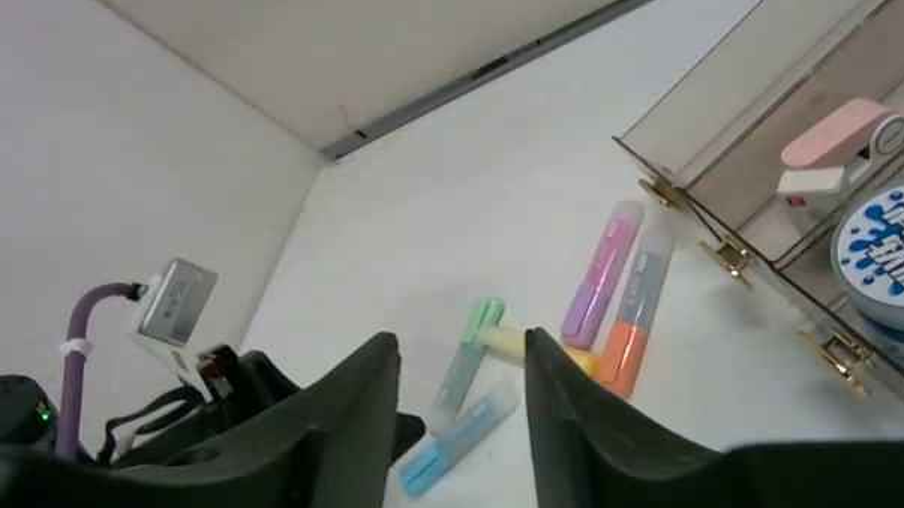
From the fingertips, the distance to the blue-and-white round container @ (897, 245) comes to 19.6cm.
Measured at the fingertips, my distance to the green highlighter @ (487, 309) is 34.1cm.
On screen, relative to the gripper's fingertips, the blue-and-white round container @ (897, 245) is higher.
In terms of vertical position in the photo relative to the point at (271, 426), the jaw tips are further up.
